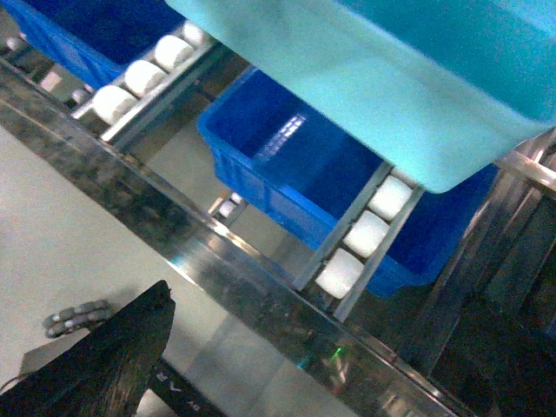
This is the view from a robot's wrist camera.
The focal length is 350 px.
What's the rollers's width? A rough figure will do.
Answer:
4 cm or so.
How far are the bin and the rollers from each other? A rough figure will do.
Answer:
~11 cm
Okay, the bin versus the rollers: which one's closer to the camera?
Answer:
The closer one is the bin.
